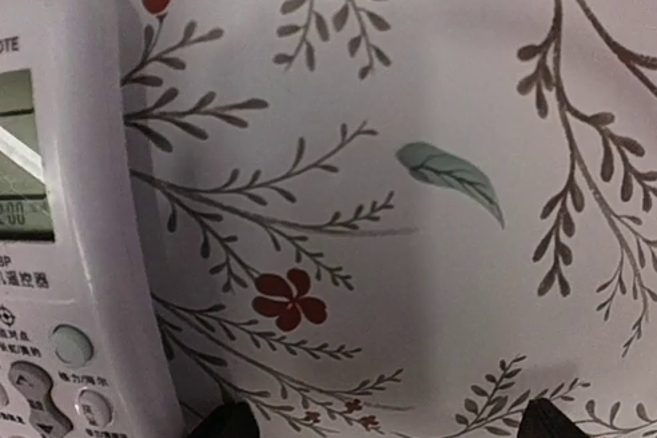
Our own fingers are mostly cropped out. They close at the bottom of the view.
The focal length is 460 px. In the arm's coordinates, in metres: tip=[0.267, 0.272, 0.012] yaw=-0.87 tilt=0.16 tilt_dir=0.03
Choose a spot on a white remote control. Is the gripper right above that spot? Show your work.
White remote control: at (60, 373)
Going straight down, the gripper lands at: (379, 416)
Gap right in the image ≈ -0.057 m
Gap up in the image ≈ 0.031 m
Image right, in the arm's axes = (cos(yaw), sin(yaw)) = (cos(-0.87), sin(-0.87)) = (0.645, -0.764)
Image up, in the arm's axes = (-sin(yaw), cos(yaw)) = (0.764, 0.645)
Move = gap right × image right + gap up × image up = -0.057 × (0.645, -0.764) + 0.031 × (0.764, 0.645) = (-0.013, 0.064) m
Target = tip + move = (0.267, 0.272) + (-0.013, 0.064) = (0.254, 0.336) m
Distance to move = √((-0.013)² + 0.064²) = 0.065 m
Lined up (within 0.02 m)? 0.065 ≥ 0.02, so no
